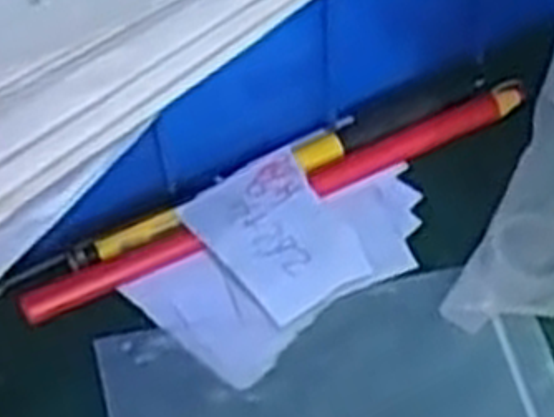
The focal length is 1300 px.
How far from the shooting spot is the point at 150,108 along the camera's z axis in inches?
11.20

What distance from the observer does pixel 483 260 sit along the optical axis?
376mm

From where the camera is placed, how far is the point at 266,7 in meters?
0.290

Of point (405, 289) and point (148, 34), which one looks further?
point (405, 289)

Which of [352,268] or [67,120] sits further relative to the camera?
[352,268]

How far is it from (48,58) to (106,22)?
15 mm

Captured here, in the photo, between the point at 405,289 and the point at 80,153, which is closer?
the point at 80,153

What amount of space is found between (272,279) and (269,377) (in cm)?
2.8

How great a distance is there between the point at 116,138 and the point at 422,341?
0.124 metres

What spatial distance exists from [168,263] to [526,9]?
140 millimetres

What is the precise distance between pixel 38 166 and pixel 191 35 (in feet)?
0.142

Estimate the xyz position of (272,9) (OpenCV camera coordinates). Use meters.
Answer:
(-0.001, -0.044, 0.291)

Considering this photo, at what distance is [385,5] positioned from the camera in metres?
0.370

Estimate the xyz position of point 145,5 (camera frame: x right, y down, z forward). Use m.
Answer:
(-0.029, -0.044, 0.291)

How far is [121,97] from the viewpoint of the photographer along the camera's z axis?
28.1 centimetres

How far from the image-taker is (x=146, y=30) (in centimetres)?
28.7

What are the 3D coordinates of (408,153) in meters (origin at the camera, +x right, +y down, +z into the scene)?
(0.041, -0.017, 0.404)

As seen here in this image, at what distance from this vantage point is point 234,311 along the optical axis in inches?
14.68

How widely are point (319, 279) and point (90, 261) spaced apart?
0.067 metres

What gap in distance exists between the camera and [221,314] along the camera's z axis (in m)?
0.374

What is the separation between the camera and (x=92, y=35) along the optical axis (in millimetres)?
288
